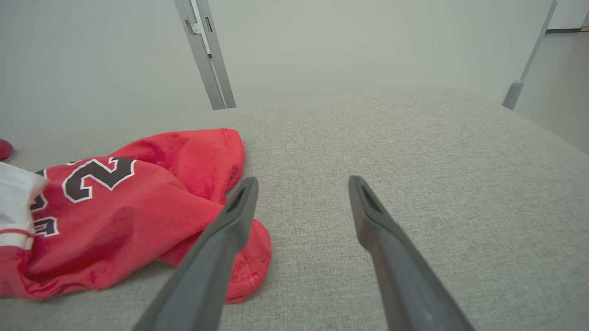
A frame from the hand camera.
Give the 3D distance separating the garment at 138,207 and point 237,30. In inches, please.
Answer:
~23.7 inches
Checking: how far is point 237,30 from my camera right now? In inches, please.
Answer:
~24.0 inches
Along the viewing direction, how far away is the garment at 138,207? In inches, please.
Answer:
~6.2 inches
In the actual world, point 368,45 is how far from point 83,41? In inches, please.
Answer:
~31.4 inches
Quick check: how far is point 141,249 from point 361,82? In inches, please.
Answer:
~28.1 inches
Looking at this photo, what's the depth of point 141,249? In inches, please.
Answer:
~6.1 inches
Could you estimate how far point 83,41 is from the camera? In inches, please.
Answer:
~23.5 inches
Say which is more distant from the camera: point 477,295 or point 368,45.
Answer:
Point 368,45
